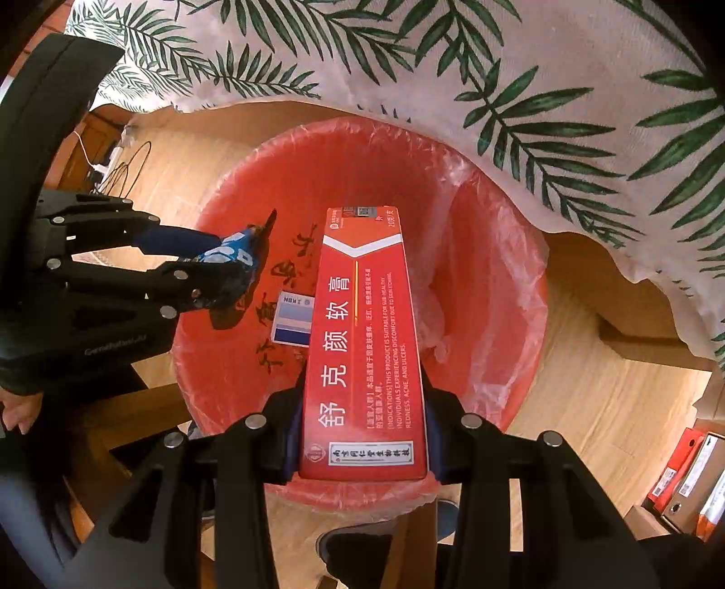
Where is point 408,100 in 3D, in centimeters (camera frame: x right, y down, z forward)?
(2.7, -11.0, 12.2)

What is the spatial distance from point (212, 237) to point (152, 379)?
0.735 meters

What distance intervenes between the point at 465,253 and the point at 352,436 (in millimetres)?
187

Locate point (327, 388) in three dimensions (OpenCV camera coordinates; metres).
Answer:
(-0.011, 0.030, 0.092)

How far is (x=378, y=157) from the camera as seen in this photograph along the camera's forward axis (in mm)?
210

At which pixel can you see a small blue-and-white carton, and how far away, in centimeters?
(292, 324), 34.8 centimeters

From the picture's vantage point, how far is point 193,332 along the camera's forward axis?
8.96 inches

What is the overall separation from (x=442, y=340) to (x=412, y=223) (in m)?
0.154

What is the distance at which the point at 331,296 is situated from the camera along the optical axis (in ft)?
0.383

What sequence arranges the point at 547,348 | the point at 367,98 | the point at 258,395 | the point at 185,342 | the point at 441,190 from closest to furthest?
the point at 367,98 < the point at 441,190 < the point at 185,342 < the point at 258,395 < the point at 547,348

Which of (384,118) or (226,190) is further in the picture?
(226,190)

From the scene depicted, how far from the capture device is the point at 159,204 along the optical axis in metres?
0.627

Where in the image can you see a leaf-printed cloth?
(499, 68)

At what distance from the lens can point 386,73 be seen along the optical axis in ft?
0.356

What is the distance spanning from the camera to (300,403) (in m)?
0.090

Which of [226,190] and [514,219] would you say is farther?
[226,190]

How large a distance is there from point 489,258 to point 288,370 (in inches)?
10.60

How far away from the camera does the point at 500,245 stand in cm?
16.3

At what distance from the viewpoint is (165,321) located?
0.271 feet
